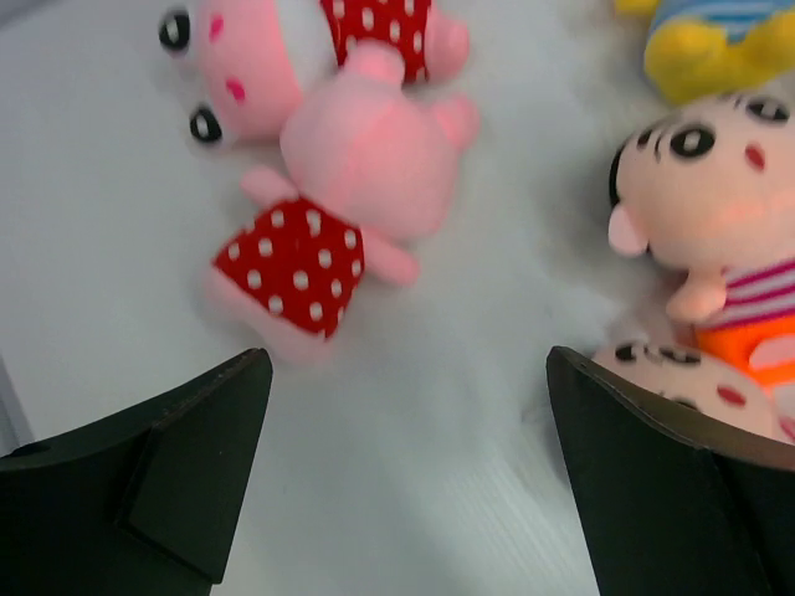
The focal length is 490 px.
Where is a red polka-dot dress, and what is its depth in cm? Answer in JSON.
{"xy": [299, 261], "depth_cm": 27.4}
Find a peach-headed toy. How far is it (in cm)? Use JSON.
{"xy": [702, 183], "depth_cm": 25.5}
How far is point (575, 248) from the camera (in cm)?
34.1
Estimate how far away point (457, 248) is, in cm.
34.4
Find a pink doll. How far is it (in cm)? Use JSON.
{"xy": [370, 155], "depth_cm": 26.9}
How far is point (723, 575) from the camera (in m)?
0.069
